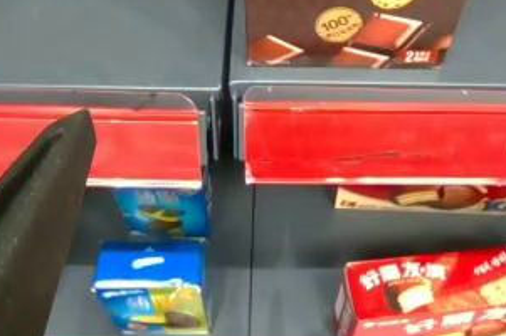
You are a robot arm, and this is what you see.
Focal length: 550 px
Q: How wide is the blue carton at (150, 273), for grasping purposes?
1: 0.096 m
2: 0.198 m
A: 1
